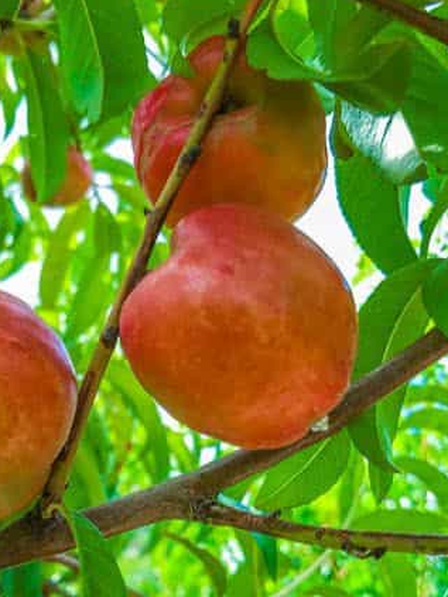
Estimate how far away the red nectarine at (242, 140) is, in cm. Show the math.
Opposite edges: (131, 131), (326, 131)
True size ≈ 5.6 cm
Apparent size = 326 - 131 = 195 px
Focal length ≈ 2110 px
Distance = focal length · true size / apparent size = 2110 · 5.6 / 195 = 60.6 cm
